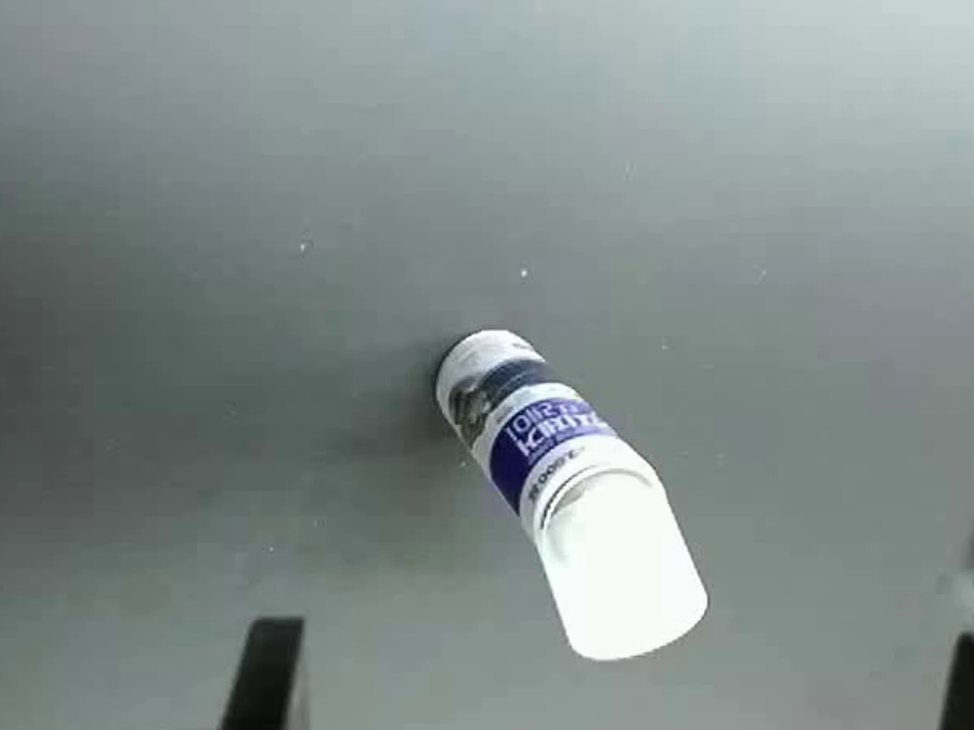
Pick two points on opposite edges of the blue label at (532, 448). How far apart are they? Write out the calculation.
Physical size ≈ 5.8 cm
Opposite edges: (492, 481), (588, 405)
Apparent size = sqrt((588 - 492)^2 + (481 - 405)^2) = 122 px
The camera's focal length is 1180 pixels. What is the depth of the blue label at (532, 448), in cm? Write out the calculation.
Depth = focal length * physical size / apparent size = 1180 * 5.8 / 122 = 56.1 cm
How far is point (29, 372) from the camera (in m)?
0.594
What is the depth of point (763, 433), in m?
0.735
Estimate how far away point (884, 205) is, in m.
0.677
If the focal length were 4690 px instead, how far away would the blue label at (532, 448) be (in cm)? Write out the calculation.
Depth = focal length * physical size / apparent size = 4690 * 5.8 / 122 = 223.0 cm
